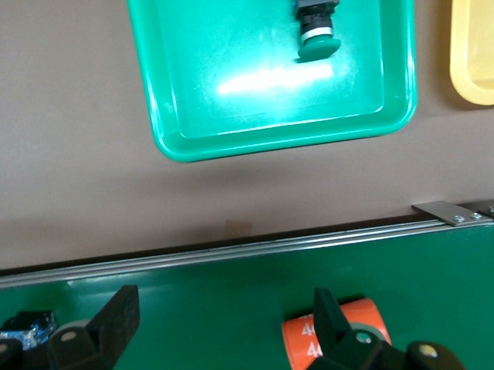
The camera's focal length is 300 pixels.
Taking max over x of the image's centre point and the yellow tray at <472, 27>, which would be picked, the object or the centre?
the object
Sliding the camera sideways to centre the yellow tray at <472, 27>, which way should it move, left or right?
right
